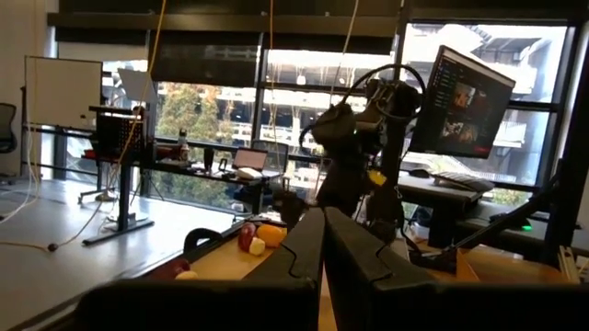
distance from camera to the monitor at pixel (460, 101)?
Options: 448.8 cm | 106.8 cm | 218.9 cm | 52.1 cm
106.8 cm
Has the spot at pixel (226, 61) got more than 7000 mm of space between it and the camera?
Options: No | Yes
No
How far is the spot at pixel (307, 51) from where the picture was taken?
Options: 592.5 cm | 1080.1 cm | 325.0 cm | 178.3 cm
325.0 cm
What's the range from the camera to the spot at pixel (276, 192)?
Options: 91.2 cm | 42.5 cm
42.5 cm
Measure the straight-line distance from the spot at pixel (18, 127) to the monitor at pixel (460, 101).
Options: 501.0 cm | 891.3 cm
501.0 cm
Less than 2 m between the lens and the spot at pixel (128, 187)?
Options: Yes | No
No
